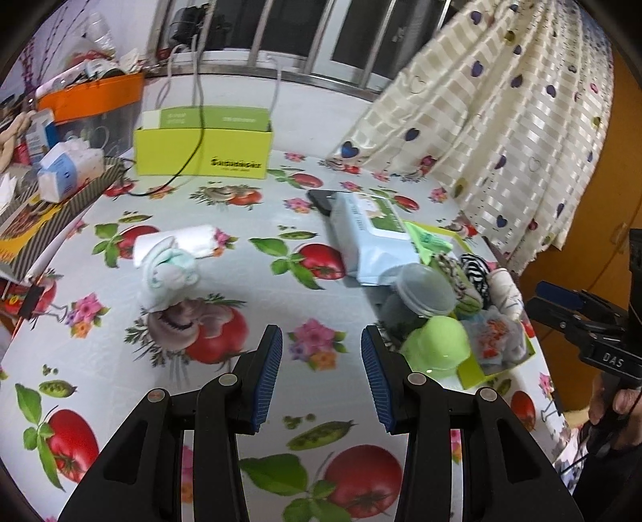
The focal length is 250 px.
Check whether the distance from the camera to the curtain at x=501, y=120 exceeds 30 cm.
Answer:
Yes
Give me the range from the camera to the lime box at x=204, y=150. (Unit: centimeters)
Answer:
Approximately 37.5 cm
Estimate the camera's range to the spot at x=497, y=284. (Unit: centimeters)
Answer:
Approximately 29.5 cm
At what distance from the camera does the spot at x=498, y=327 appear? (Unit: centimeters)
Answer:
Approximately 22.0 cm
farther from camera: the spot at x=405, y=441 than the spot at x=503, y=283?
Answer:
No
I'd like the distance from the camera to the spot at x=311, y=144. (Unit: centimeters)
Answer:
Approximately 58.1 cm
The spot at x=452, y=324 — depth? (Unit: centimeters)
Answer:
Approximately 20.2 cm
